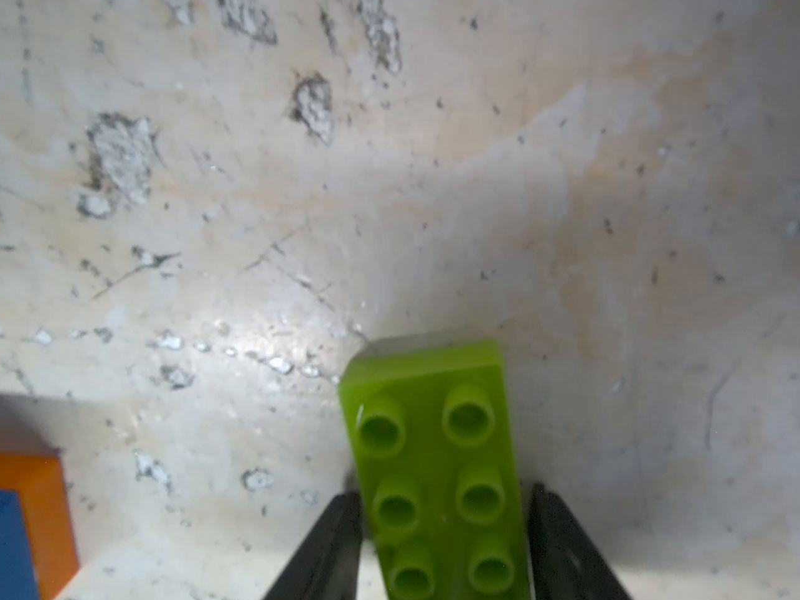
Q: What 3D move, in the hand's own frame, puts the fingertips on the lime green brick located at (431, 433)? Tell me briefly.
A: Estimate: 0.0cm left, 3.1cm up and 0.6cm back.
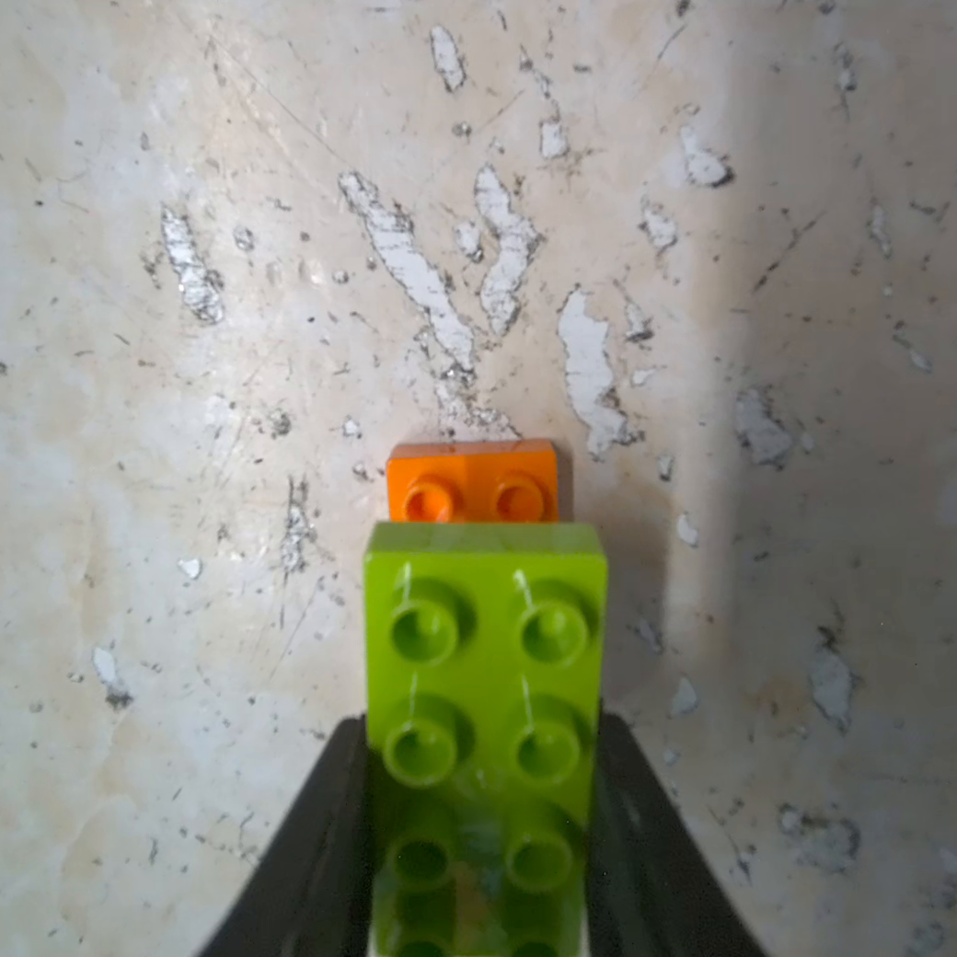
Q: What 3D move, in the hand's own frame, puts the fingertips on the long orange studded brick located at (475, 482)? Tell me briefly.
A: Estimate: 0.2cm right, 2.4cm up and 3.3cm forward.
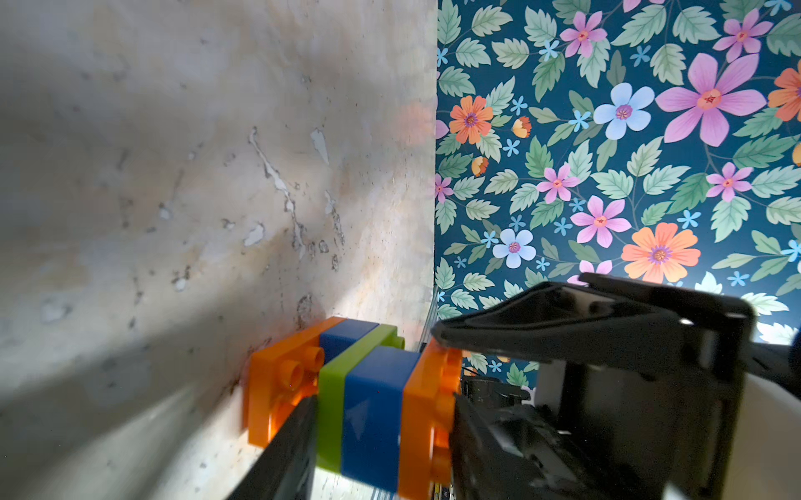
Q: What 3D move, in the hand's own frame, puts the fingertips on the block located at (369, 389)? Tell me briefly.
A: Estimate: 0.6cm left, 1.4cm up and 0.3cm back.
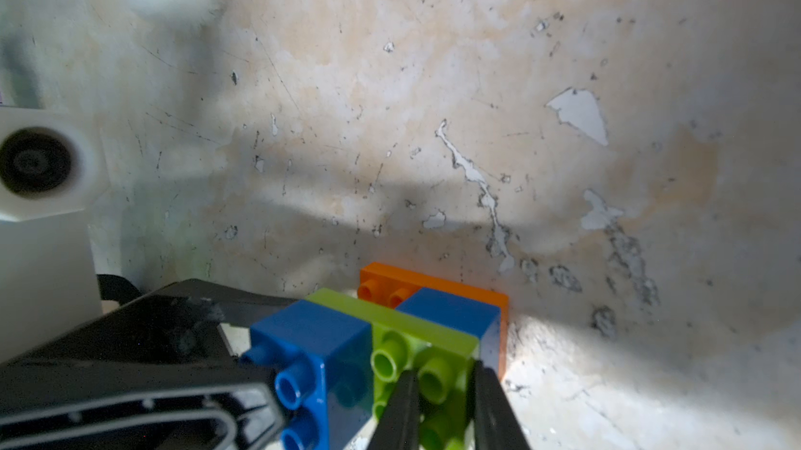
Q: What 3D move, in the hand's own frame, puts the fingertips on the lime green brick located at (426, 346)? Tell me briefly.
A: Estimate: 0.3cm left, 1.7cm up and 0.1cm back.
